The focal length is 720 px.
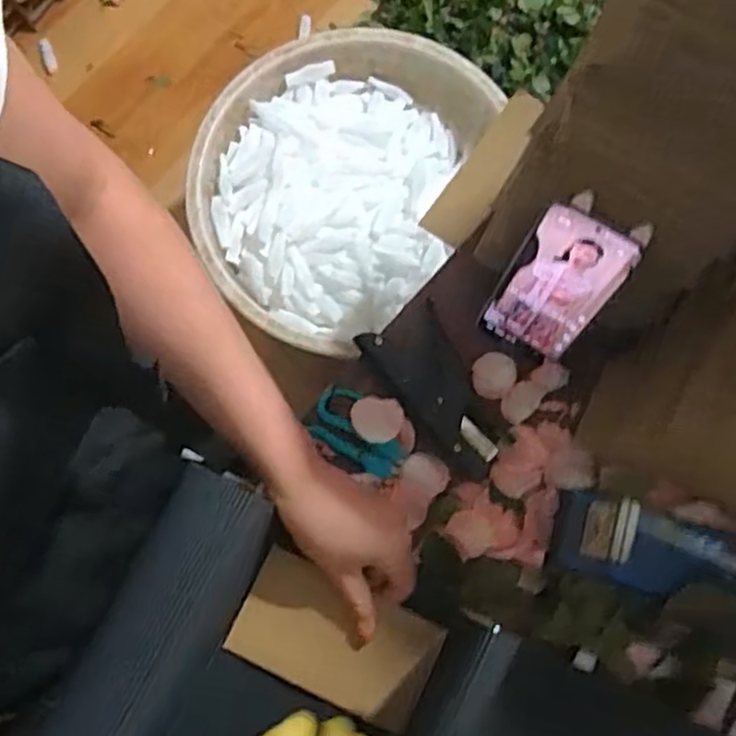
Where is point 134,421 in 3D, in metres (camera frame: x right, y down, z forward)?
(-0.140, 0.032, 0.426)

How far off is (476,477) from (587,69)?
32.3 cm

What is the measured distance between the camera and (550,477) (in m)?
0.588

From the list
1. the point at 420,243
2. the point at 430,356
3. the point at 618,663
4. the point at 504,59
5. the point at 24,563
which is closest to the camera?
the point at 24,563

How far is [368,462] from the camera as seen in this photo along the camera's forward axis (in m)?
0.604

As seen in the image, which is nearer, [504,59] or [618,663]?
[618,663]

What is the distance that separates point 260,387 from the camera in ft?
1.501

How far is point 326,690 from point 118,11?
5.535ft

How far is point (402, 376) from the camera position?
0.609m

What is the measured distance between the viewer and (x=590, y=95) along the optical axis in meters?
0.404

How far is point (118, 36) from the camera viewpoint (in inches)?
66.23

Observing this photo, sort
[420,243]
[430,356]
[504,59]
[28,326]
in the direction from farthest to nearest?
[504,59] > [420,243] > [430,356] > [28,326]

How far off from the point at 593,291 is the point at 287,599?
319 mm

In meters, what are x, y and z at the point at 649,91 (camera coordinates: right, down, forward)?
(0.148, -0.145, 0.383)

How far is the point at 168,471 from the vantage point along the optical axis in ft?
1.562

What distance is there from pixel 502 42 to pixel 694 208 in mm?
1354

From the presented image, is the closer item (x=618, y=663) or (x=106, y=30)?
(x=618, y=663)

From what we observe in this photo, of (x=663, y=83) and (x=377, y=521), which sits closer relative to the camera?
(x=663, y=83)

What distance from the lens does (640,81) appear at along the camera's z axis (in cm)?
38.0

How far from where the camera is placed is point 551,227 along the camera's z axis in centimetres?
51.5

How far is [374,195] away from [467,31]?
69.4cm

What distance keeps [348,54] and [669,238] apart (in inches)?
35.65

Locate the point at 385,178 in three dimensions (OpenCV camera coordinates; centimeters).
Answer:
(2.9, -32.5, 124.0)
